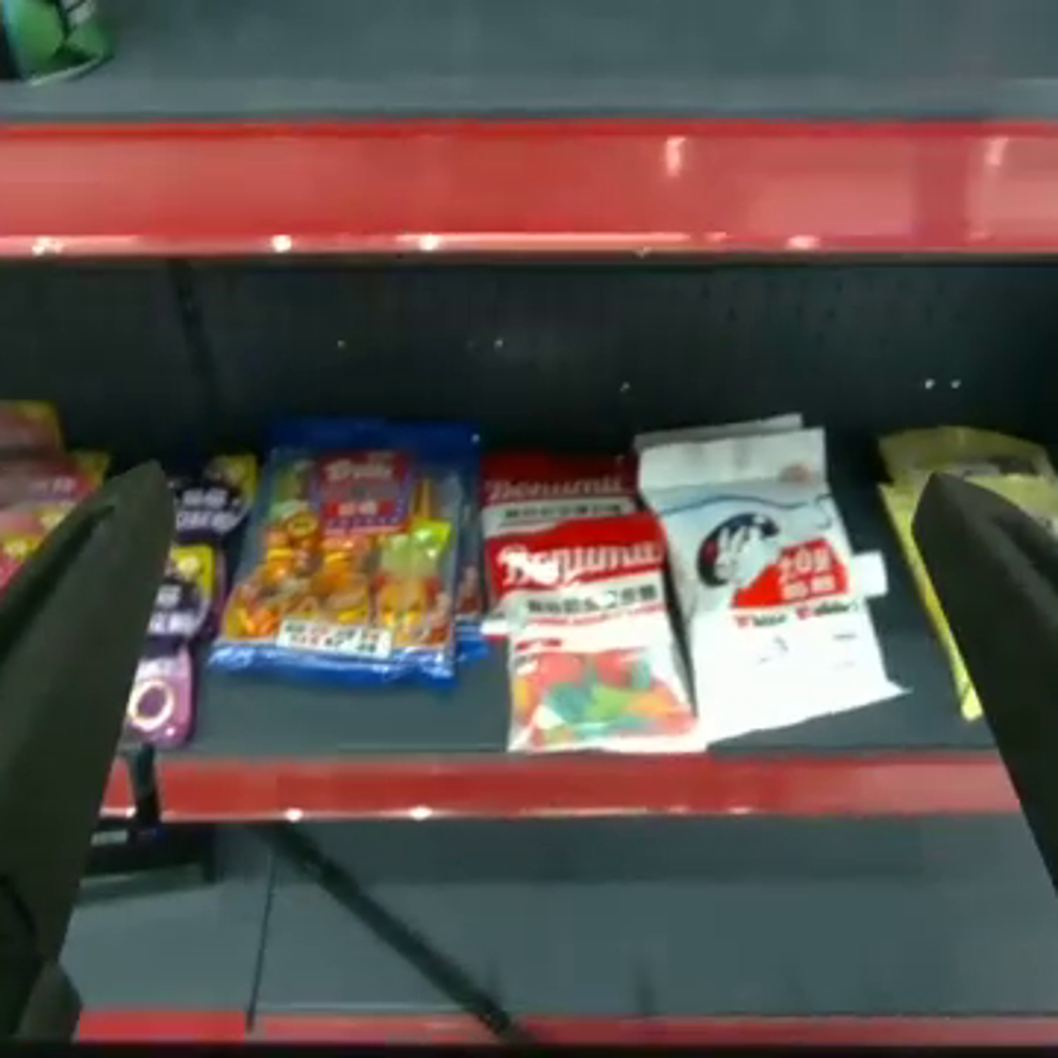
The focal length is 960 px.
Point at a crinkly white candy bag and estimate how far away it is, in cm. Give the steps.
Pixel: (768, 592)
Edge pixels: (733, 439), (803, 719)
Apparent span = sqrt((803 - 733)^2 + (719 - 439)^2) = 289 px
Actual span: about 20.6 cm
Depth = focal length * actual span / apparent span = 960 * 20.6 / 289 = 68.4 cm
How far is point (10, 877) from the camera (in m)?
0.08
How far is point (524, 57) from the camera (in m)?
0.32
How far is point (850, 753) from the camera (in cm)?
60.5
